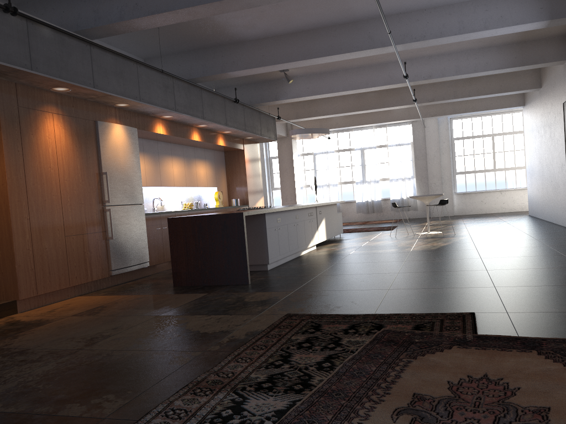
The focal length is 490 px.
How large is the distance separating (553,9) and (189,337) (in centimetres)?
706

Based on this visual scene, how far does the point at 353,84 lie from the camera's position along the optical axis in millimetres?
11151

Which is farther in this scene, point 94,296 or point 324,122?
point 324,122

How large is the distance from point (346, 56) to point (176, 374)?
22.0 ft

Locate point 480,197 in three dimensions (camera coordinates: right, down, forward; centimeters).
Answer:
(673, -95, 1871)

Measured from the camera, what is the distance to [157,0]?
5975mm

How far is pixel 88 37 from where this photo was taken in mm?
6577

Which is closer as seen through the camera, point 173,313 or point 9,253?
point 173,313

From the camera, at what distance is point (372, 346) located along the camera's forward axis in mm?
3341

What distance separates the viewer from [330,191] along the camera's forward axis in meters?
20.1

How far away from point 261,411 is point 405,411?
0.70 meters

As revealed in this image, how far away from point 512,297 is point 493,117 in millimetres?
15567

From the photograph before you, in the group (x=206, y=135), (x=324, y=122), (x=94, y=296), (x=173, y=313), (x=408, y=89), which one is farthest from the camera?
(x=324, y=122)

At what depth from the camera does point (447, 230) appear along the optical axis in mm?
12454

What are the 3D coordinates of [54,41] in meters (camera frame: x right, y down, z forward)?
(-2.95, -2.15, 5.79)

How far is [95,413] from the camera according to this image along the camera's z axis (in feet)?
8.67

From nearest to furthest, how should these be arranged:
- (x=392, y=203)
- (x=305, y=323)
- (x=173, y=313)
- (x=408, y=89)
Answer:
(x=305, y=323)
(x=173, y=313)
(x=392, y=203)
(x=408, y=89)

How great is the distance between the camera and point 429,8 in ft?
25.7

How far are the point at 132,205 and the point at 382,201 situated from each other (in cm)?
1314

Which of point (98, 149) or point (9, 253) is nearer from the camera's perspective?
point (9, 253)

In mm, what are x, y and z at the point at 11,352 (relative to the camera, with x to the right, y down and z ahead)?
(-2391, 1065, 4010)

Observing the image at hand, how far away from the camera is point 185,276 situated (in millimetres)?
6756

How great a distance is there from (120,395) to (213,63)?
7.25 meters
